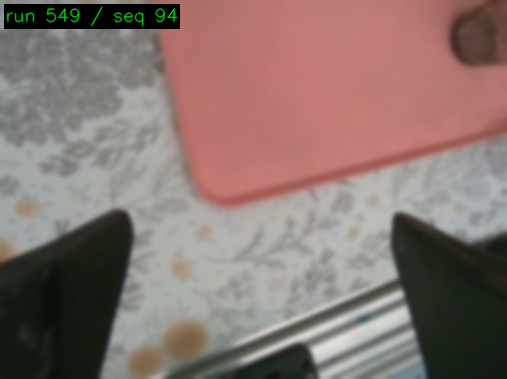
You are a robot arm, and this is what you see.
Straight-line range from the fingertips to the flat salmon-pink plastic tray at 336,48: 307 mm.
